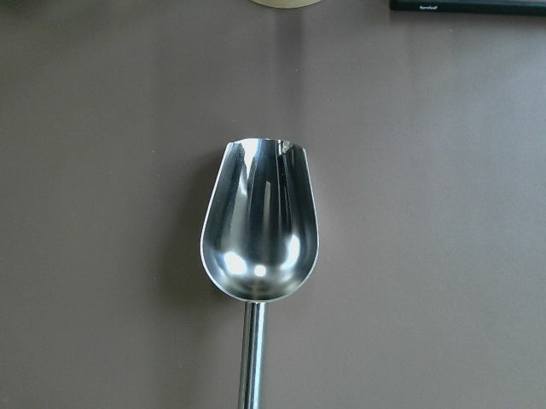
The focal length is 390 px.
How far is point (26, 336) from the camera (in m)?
0.367
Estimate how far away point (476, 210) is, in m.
0.357
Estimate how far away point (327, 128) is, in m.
0.366
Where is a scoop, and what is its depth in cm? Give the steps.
Pixel: (260, 233)
Edge pixels: (207, 273), (310, 273)
Span in pixels = 310 - 207 = 103 px
True span ~ 8.4 cm
Distance from the camera = focal length * true span / span in pixels = 390 * 8.4 / 103 = 31.8 cm
